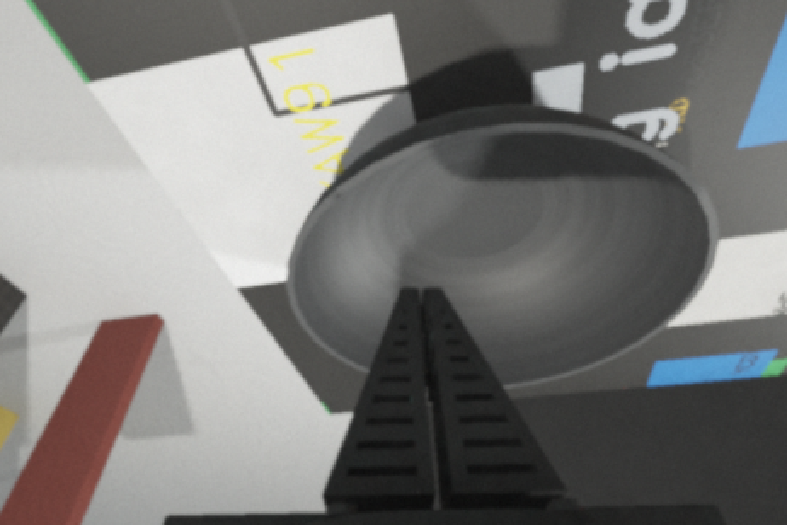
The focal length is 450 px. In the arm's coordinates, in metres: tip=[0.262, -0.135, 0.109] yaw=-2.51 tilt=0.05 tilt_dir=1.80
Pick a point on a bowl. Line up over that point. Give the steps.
Bowl: pixel (508, 239)
Going straight down, the gripper lands at: (409, 141)
Gap right in the picture ≈ 0.055 m
Gap up in the picture ≈ -0.075 m
Picture right, in the arm's axes = (cos(yaw), sin(yaw)) = (cos(-2.51), sin(-2.51)) = (-0.807, -0.590)
Picture up, in the arm's axes = (-sin(yaw), cos(yaw)) = (0.590, -0.807)
Move = gap right · picture right + gap up · picture up = 0.055 · (-0.807, -0.590) + (-0.075) · (0.590, -0.807) = (-0.089, 0.028) m
Goal = tip + move = (0.262, -0.135) + (-0.089, 0.028) = (0.173, -0.107) m
Distance to move = √((-0.089)² + 0.028²) = 0.093 m
Lined up already (within 0.02 m)? 0.093 ≥ 0.02, so no
